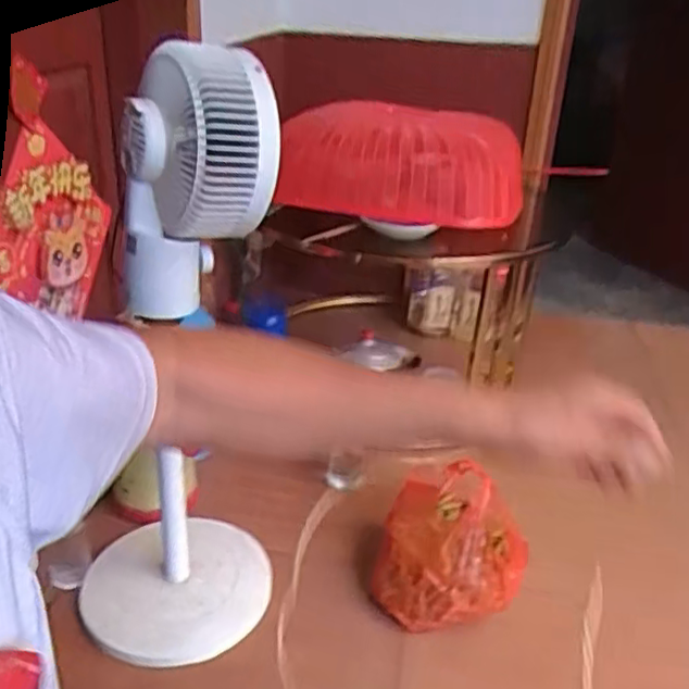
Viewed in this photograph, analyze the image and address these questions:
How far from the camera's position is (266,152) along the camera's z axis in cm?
76.7

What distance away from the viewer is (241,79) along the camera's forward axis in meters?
0.747

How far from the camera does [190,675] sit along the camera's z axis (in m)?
1.020

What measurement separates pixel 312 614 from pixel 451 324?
3.088 feet

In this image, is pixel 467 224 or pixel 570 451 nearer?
pixel 570 451

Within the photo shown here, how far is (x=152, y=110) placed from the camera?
756 mm

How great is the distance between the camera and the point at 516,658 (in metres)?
1.055

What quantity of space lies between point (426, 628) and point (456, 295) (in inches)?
37.73

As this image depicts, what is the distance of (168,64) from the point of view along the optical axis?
743 mm

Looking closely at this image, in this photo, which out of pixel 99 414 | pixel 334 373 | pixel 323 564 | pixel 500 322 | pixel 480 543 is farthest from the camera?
pixel 500 322

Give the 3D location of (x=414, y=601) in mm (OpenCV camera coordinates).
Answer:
(106, 388, 1076)

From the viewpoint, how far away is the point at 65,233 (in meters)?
1.157

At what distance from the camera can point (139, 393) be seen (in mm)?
428

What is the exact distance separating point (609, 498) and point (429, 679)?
1.886 feet

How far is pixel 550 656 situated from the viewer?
1052 mm

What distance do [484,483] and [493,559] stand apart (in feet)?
0.377

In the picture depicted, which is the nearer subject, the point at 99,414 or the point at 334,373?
the point at 99,414

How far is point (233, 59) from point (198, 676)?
0.825 metres

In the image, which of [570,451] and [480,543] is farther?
[480,543]

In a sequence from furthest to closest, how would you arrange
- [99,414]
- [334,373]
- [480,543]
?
[480,543]
[334,373]
[99,414]

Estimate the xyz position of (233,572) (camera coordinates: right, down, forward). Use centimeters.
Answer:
(-18.1, 37.1, 115.8)

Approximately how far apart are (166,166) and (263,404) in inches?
16.02

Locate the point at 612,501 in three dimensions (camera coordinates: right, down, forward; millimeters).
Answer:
(531, 311, 1411)
